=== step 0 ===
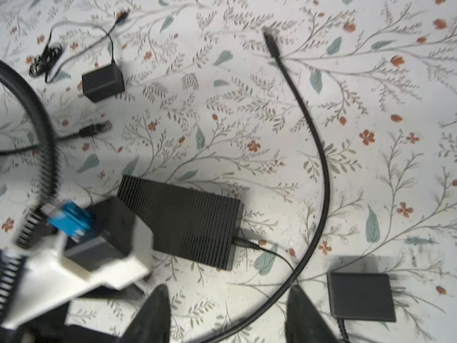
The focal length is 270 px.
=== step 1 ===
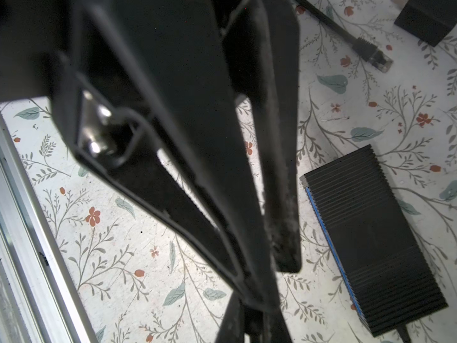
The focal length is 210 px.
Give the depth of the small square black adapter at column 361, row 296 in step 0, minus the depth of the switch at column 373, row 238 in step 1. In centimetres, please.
4.6 cm
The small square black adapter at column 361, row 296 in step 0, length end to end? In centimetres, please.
roughly 5.1 cm
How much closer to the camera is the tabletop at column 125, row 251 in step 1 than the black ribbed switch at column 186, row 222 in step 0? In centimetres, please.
4.8 cm
